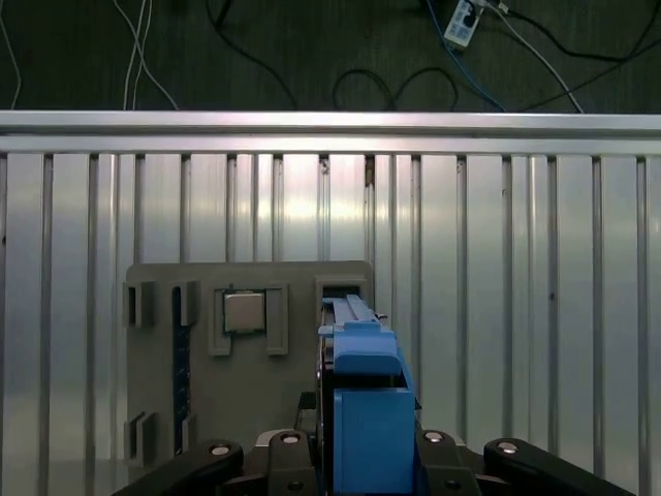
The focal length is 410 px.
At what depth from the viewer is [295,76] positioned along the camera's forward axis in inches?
47.35

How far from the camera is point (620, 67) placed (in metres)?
1.23

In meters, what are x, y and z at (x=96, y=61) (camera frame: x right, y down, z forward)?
(-0.688, -0.568, 1.205)

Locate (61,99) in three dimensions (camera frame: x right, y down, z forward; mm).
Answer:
(-790, -453, 1202)

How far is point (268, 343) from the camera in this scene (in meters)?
0.33

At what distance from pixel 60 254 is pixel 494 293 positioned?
378 mm

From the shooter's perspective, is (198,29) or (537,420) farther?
(198,29)

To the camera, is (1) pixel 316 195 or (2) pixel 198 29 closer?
(1) pixel 316 195

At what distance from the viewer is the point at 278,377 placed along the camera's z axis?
1.121 feet

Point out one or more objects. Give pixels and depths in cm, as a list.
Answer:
- grey holder plate (156,414): 34.0 cm
- blue-framed disk (367,414): 10.8 cm
- small square chip (245,311): 33.4 cm

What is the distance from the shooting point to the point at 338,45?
1.21 m

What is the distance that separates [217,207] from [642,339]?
1.278ft

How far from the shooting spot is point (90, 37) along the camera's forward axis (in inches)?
47.53

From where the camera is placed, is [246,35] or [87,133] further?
[246,35]

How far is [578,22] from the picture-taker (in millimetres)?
1230

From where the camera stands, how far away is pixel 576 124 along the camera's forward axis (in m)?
0.35

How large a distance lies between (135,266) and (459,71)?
1.17 meters

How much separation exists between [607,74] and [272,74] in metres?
1.01
